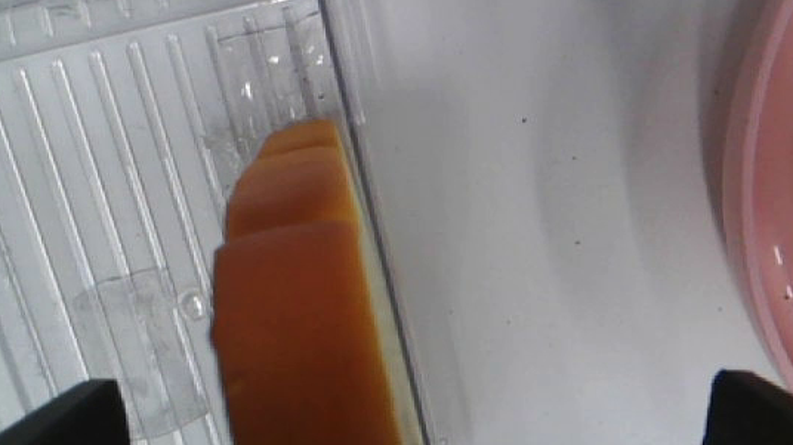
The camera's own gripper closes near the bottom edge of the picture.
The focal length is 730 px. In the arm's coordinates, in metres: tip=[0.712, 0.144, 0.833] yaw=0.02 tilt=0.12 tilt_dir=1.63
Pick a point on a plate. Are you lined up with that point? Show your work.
Plate: pixel (792, 212)
Where the gripper would land: (415, 426)
Error right in the image ≈ 0.106 m
Error up in the image ≈ 0.018 m
Image right, in the arm's axes = (cos(yaw), sin(yaw)) = (cos(0.02), sin(0.02)) = (1.000, 0.020)
Image up, in the arm's axes = (-sin(yaw), cos(yaw)) = (-0.020, 1.000)
Move = error right · image right + error up · image up = 0.106 · (1.000, 0.020) + 0.018 · (-0.020, 1.000) = (0.106, 0.020) m
Target = tip + move = (0.712, 0.144) + (0.106, 0.020) = (0.818, 0.164) m
Distance to move = √(0.106² + 0.020²) = 0.108 m
Lined up (within 0.02 m)? 0.108 ≥ 0.02, so no
